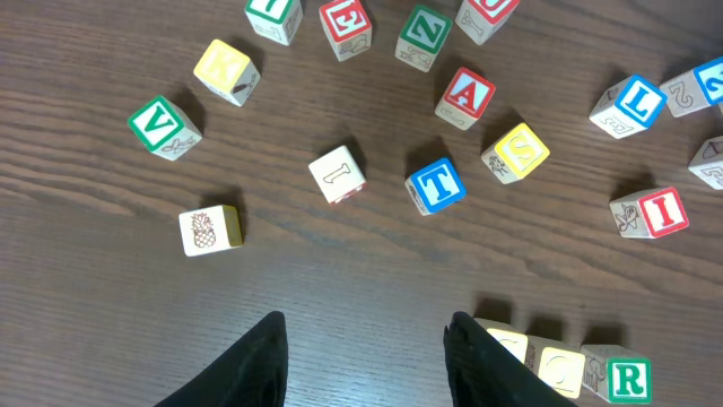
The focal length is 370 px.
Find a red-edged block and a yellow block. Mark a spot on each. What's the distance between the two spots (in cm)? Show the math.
Red-edged block: at (661, 205), depth ≈ 25.6 cm
Yellow block: at (221, 66), depth ≈ 25.6 cm
Gap in the image plane ≈ 32.4 cm
Depth gap = 25.6 − 25.6 = 0.0 cm
Distance = √(gap in the image plane² + depth gap²) = √(32.4² + 0.0²) = 32.4 cm
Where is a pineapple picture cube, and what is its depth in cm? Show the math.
Pixel: (209, 224)
Edge pixels: (206, 209), (214, 251)
Size in pixels = √((214 − 206)² + (251 − 209)²) = 43 px
True size ≈ 2.9 cm
Depth = focal length × true size / size in pixels = 370 × 2.9 / 43 = 25.0 cm
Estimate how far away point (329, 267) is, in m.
0.278
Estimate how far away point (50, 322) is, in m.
0.270
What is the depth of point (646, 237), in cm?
28.4
